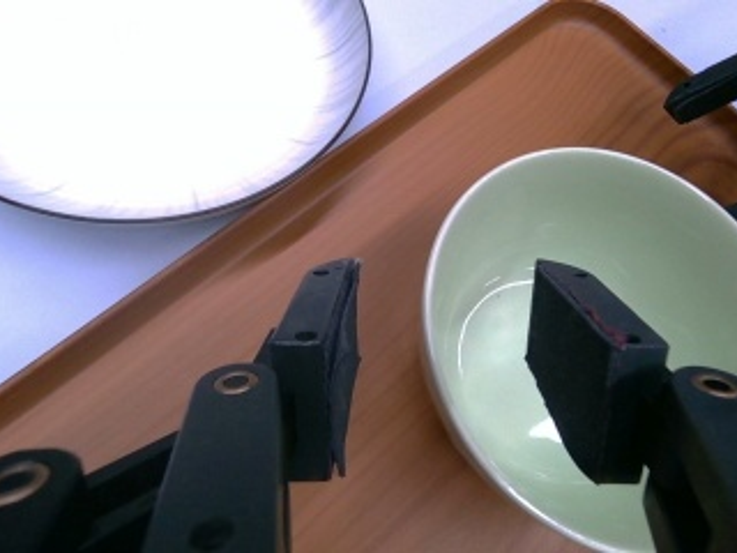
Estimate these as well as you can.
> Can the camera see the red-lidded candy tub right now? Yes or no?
No
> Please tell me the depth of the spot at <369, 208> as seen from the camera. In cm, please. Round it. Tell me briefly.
Looks like 22 cm.
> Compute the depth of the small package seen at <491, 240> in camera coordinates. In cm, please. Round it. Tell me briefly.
I don't see the small package anywhere in the frame.
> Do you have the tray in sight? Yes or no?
Yes
